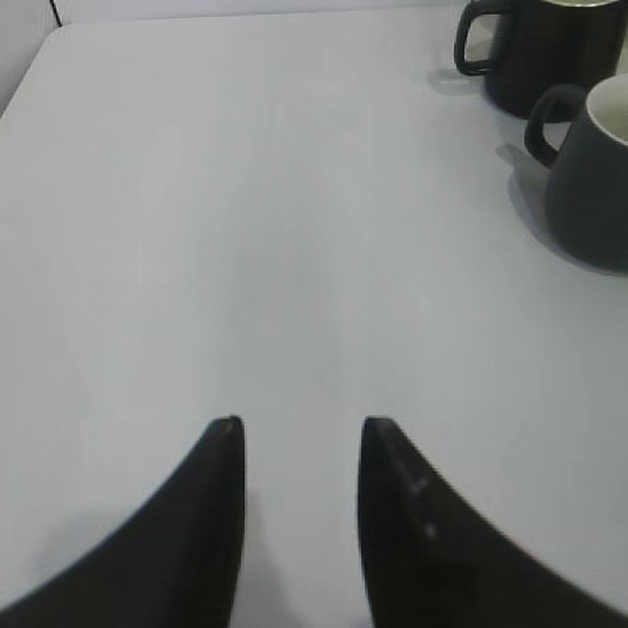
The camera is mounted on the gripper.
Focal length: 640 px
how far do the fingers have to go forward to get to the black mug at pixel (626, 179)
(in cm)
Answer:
About 22.3 cm
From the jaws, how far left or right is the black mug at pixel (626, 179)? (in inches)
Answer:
Right: 6.5 in
